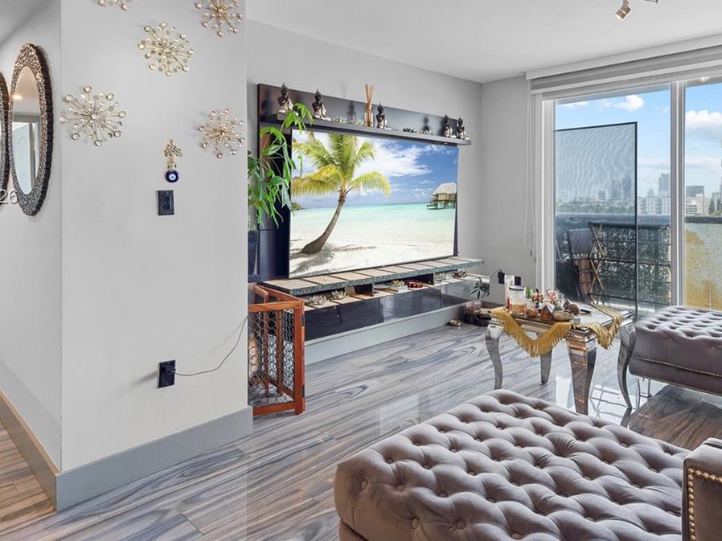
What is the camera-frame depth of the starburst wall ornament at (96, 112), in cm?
204.8
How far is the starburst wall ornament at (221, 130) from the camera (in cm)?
246.7
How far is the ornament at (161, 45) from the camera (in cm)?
227.1
